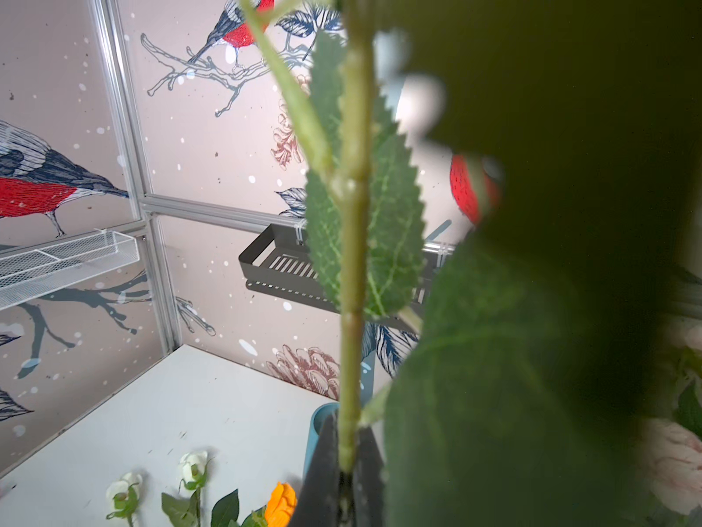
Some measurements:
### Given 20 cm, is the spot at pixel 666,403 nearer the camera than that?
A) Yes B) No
B

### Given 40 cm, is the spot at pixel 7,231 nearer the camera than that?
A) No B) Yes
A

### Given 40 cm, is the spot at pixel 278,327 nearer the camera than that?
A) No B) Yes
A

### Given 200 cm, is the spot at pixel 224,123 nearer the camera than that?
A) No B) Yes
B

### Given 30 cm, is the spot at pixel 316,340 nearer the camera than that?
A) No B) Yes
A

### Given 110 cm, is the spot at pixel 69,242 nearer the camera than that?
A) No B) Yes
B

